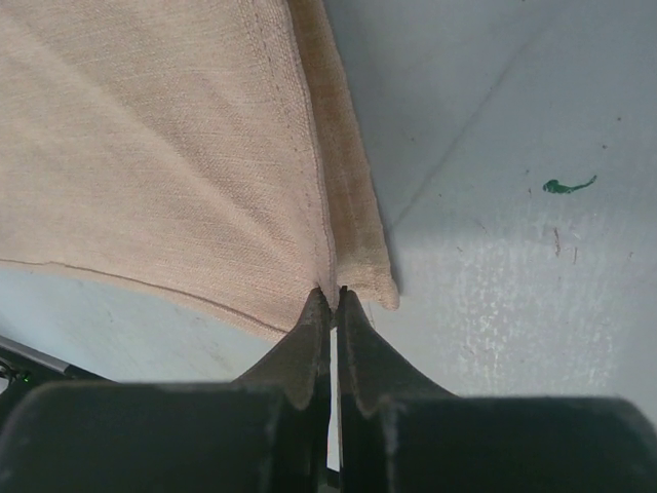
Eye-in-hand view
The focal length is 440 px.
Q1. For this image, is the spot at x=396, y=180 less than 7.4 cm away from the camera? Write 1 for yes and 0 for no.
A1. 0

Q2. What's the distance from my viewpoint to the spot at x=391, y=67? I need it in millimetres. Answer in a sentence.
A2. The spot at x=391, y=67 lies at roughly 114 mm from the camera.

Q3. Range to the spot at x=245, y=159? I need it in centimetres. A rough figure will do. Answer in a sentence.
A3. Looking through the camera, the spot at x=245, y=159 is about 15 cm away.

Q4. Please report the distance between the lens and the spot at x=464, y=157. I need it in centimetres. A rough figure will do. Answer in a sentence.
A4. The distance between the lens and the spot at x=464, y=157 is 12 cm.

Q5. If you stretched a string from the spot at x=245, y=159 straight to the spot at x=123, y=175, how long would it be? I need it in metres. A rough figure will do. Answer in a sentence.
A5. The direct distance between the spot at x=245, y=159 and the spot at x=123, y=175 works out to 0.07 m.

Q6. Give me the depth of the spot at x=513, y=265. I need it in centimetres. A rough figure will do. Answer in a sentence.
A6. The spot at x=513, y=265 appears at a camera distance of 14 cm.

